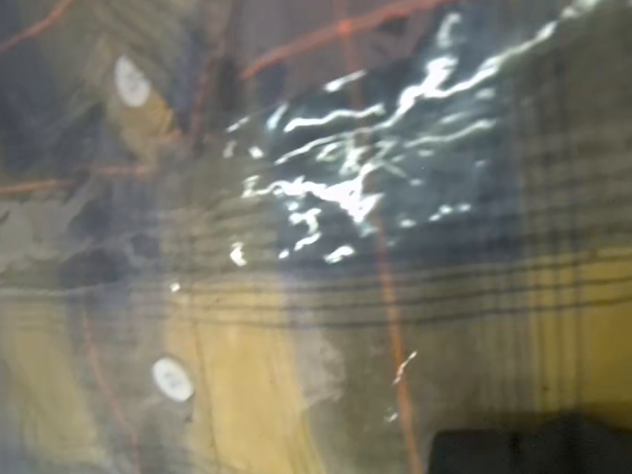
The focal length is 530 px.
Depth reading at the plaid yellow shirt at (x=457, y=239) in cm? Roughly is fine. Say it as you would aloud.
Nine centimetres.
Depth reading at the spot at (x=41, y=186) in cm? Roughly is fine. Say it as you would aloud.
Seventeen centimetres.
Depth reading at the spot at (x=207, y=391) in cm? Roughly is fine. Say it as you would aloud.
Fourteen centimetres.
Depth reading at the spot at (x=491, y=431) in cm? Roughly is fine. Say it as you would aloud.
Nine centimetres.
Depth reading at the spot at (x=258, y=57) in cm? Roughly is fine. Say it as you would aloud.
Eleven centimetres.
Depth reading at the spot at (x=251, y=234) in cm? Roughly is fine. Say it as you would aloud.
Twelve centimetres.
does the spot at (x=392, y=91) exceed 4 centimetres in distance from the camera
Yes.
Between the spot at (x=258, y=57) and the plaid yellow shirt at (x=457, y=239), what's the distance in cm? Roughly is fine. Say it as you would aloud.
Five centimetres.
